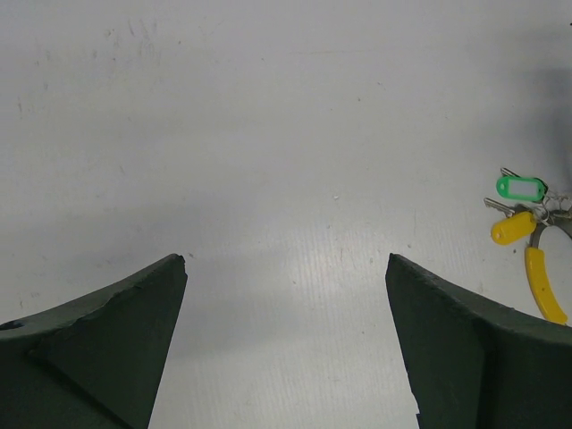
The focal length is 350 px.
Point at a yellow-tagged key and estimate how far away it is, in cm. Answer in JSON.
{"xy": [517, 227], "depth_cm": 33.7}
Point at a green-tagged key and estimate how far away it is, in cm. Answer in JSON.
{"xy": [511, 187], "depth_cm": 34.2}
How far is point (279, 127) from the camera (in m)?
0.32
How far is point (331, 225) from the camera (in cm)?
31.2
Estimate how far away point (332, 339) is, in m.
0.30
